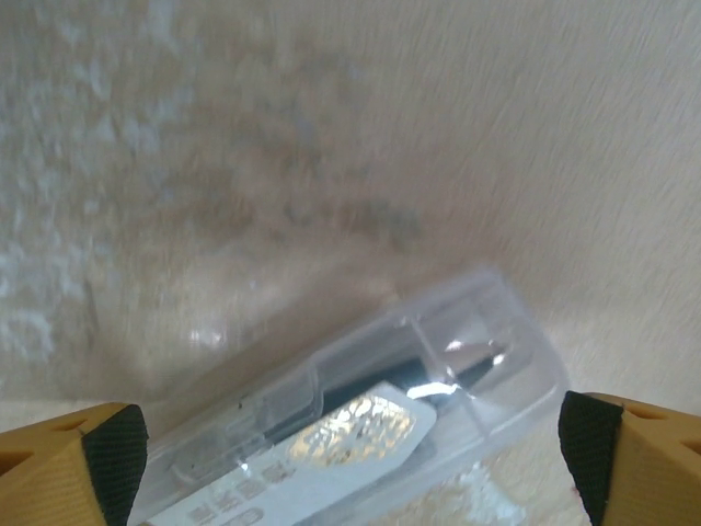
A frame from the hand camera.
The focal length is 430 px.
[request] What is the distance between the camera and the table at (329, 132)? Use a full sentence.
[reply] The scene depth at the table at (329, 132) is 85mm.
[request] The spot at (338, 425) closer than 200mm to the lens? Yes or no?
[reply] yes
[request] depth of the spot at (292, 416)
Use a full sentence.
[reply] Judging by eye, the spot at (292, 416) is 104mm from the camera.
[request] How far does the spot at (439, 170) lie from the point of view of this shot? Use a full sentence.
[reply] Seen from the camera, the spot at (439, 170) lies at a depth of 91mm.
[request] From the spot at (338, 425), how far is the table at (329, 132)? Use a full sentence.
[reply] Between the spot at (338, 425) and the table at (329, 132), the distance is 68mm.
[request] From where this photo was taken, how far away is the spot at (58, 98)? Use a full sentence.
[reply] The camera's distance to the spot at (58, 98) comes out to 77mm.
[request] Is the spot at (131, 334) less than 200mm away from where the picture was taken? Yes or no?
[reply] yes
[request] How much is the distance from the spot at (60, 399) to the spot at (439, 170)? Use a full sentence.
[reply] The distance separating the spot at (60, 399) and the spot at (439, 170) is roughly 103mm.
